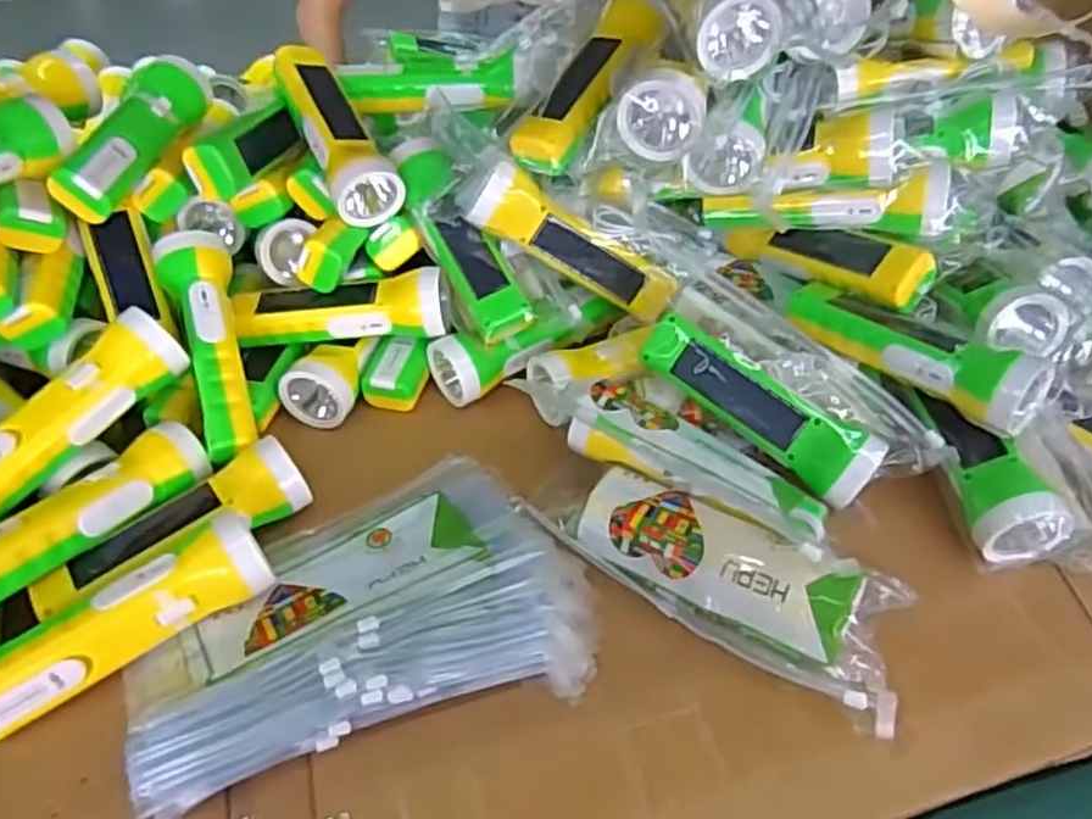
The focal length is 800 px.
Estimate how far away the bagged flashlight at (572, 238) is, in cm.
60.5
